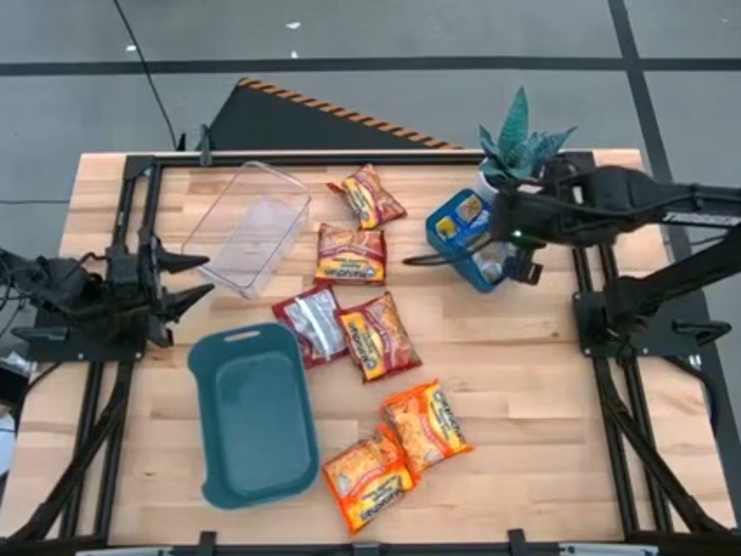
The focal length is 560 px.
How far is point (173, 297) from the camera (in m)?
0.797
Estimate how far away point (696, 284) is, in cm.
81.1
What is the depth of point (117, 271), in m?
0.747
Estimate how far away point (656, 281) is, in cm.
85.7
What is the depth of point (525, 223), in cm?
67.4
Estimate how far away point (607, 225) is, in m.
0.631
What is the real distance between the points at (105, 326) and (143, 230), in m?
0.198
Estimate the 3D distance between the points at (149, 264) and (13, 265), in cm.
21.3
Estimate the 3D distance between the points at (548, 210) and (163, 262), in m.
0.547
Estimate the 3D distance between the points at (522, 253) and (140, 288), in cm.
55.2
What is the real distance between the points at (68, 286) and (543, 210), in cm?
60.9
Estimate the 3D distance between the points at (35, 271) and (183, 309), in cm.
20.1
